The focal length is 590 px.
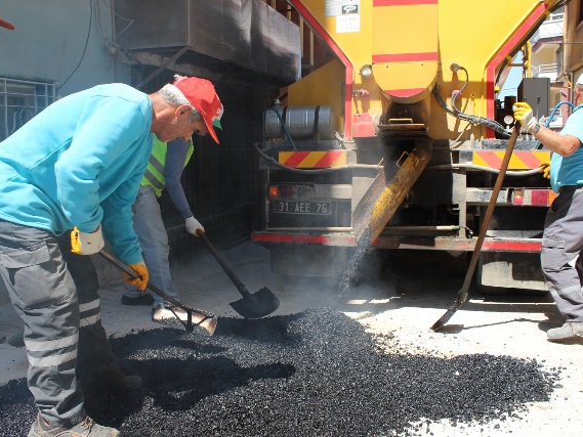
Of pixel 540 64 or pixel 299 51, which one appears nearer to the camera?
pixel 299 51

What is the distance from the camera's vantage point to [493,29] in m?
4.71

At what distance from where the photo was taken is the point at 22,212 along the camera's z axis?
236 cm

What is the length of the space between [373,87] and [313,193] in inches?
40.8

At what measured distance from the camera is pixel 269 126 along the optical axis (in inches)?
208

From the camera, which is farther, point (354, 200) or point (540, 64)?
point (540, 64)

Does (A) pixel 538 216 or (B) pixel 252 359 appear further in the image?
(A) pixel 538 216

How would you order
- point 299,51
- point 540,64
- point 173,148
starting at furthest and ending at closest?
1. point 540,64
2. point 299,51
3. point 173,148

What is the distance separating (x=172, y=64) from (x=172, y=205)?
4.76ft

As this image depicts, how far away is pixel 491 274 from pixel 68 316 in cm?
355

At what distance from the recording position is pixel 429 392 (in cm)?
313

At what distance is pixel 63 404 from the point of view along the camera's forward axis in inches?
93.5

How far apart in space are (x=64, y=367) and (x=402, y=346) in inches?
89.0

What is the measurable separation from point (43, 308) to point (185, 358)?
1268mm

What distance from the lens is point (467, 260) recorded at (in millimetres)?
5921

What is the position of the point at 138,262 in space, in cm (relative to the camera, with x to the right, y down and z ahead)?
(-76, 22, 294)

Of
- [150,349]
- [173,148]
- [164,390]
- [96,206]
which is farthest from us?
[173,148]

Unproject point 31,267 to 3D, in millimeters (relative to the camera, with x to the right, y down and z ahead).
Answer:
(-1044, 197, 2359)

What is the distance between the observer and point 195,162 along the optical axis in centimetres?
672

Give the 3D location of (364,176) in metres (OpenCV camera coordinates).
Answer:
(0.61, -0.35, 4.93)

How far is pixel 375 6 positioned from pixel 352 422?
2.74 meters

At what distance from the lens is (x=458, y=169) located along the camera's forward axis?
4747mm

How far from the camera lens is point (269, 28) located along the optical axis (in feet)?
24.9
